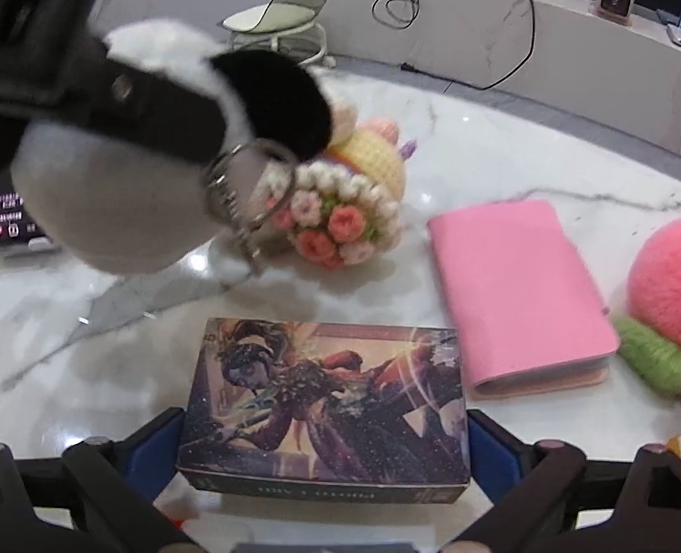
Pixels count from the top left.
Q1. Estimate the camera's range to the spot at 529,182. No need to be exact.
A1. 31 centimetres

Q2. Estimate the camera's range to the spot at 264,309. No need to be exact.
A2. 23 centimetres

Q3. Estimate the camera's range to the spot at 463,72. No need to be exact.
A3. 129 centimetres

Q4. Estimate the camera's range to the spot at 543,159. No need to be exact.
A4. 33 centimetres

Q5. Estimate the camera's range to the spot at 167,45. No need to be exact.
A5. 12 centimetres

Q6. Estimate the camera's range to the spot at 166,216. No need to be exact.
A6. 13 centimetres

